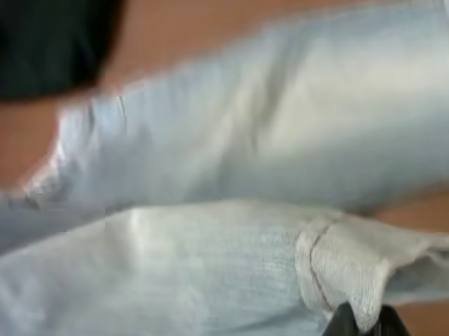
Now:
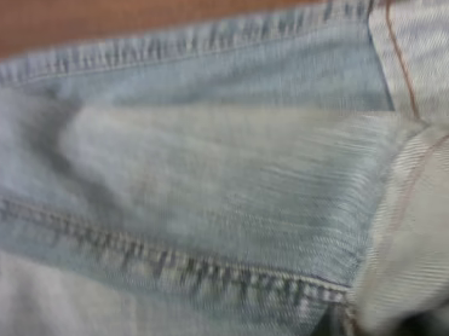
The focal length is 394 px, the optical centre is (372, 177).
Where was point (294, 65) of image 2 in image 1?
[404, 20]
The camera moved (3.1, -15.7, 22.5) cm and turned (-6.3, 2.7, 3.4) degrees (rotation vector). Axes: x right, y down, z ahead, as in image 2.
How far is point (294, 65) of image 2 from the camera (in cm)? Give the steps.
Match in image 1: (404, 20)
Lens distortion: small
Corrected for the turn = (404, 20) rotated by (6.3, -2.7, -3.4) degrees = (375, -33)
Shift in y = -33 - 65 = -98 px
Pixels from centre = -33 - 177 = -210 px
Depth = (focal length * move down - pixels from centre * move ahead) / shift = (394 * (-15.7) - (-210) * 22.5) / (-98) = (-6185.8 - (-4725)) / (-98) = -1460.8 / (-98) = 14.9 cm
